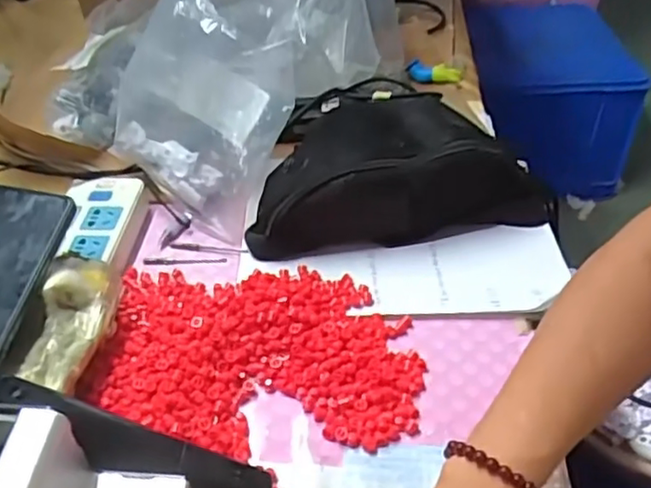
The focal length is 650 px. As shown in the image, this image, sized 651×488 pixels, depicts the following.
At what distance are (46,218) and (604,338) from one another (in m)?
0.432

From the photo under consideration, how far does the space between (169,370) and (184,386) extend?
0.018m

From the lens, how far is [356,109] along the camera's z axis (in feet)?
2.399

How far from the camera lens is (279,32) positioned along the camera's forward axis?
0.735 metres

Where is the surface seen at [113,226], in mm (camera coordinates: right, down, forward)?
(-211, -17, 635)

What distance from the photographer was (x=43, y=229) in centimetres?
52.8

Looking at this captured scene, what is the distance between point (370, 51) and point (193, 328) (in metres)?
0.505

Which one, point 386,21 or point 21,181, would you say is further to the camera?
point 386,21

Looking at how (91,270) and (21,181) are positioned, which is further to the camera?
(21,181)

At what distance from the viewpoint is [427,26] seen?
3.588 feet

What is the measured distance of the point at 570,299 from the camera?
1.362 feet

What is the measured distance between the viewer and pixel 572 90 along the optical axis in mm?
1900

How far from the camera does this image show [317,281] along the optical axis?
58.8 cm

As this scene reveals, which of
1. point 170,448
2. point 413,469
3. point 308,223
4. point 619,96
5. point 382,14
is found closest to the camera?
point 170,448

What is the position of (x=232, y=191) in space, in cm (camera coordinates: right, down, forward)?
(-9.8, -5.5, 67.6)

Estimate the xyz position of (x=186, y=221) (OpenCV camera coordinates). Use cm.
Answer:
(-14.7, -2.4, 68.0)

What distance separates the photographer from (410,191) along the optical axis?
2.009 ft

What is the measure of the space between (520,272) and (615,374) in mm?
209

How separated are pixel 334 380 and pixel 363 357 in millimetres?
29

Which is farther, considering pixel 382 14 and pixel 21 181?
pixel 382 14

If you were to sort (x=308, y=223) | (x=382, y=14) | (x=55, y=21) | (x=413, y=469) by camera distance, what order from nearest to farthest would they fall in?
1. (x=413, y=469)
2. (x=308, y=223)
3. (x=382, y=14)
4. (x=55, y=21)

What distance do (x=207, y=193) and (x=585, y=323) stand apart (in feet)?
1.343

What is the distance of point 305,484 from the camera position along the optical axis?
453mm
